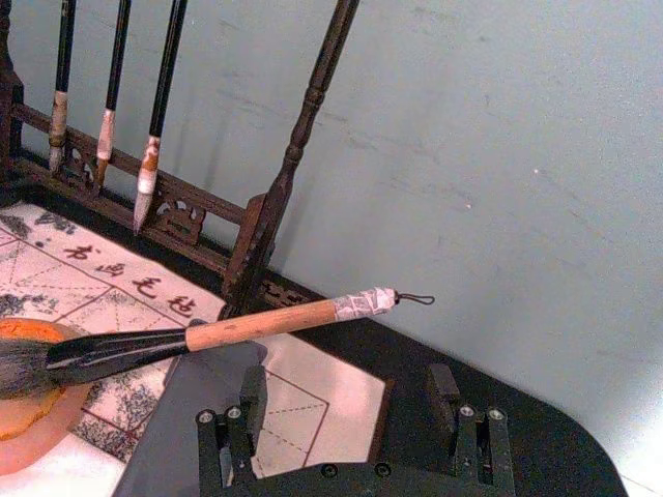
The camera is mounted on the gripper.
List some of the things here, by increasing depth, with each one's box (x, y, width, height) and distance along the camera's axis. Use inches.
- gray flat object: [113, 342, 153, 155]; 6.9 in
- large calligraphy brush: [0, 288, 434, 111]; 8.2 in
- orange round dish: [0, 318, 90, 157]; 8.3 in
- large calligraphy brush: [134, 0, 52, 234]; 12.0 in
- large calligraphy brush: [96, 0, 36, 187]; 12.1 in
- white calligraphy felt mat: [0, 204, 384, 293]; 12.2 in
- large calligraphy brush: [49, 0, 27, 173]; 12.3 in
- dark wooden brush rack: [0, 0, 358, 318]; 12.9 in

